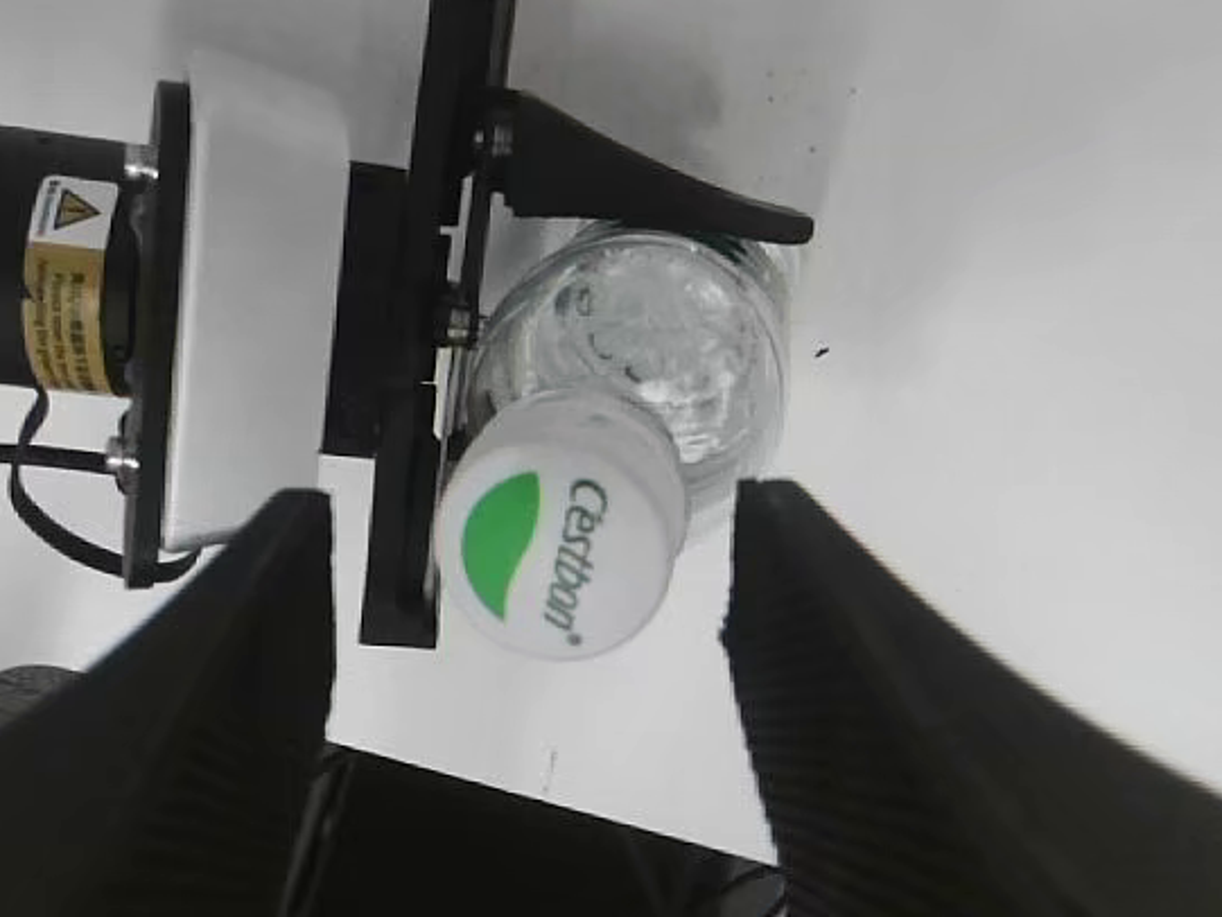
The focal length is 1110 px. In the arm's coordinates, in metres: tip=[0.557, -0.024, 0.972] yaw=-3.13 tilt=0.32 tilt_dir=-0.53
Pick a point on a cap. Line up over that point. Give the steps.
Cap: pixel (561, 527)
Going straight down, the gripper lands at: (571, 501)
Gap right in the image ~ -0.001 m
Gap up in the image ~ -0.004 m
Image right, in the arm's axes = (cos(yaw), sin(yaw)) = (cos(-3.13), sin(-3.13)) = (-1.000, -0.012)
Image up, in the arm's axes = (-sin(yaw), cos(yaw)) = (0.012, -1.000)
Move = gap right * image right + gap up * image up = -0.001 * (-1.000, -0.012) + (-0.004) * (0.012, -1.000) = (0.001, 0.004) m
New position = tip + move = (0.557, -0.024) + (0.001, 0.004) = (0.558, -0.020) m
Length of the move = sqrt(0.001**2 + 0.004**2) = 0.004 m
Lined up before moving (within 0.02 m)? 0.004 < 0.02, so yes
